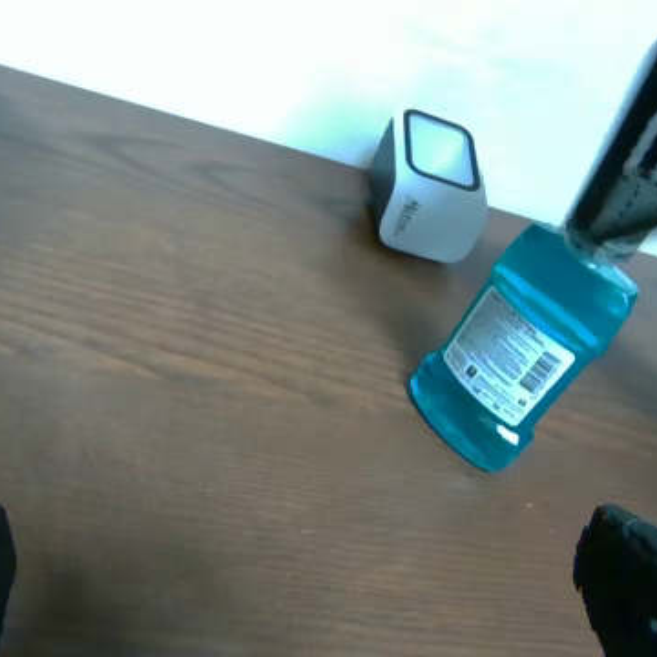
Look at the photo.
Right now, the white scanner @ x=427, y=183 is 16.9 in from the gripper tips.
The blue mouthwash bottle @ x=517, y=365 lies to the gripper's right.
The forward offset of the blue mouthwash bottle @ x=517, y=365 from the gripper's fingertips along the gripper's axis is 7.9 in.
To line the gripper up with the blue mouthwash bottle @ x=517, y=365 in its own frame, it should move 4.7 in right and 3.2 in down.
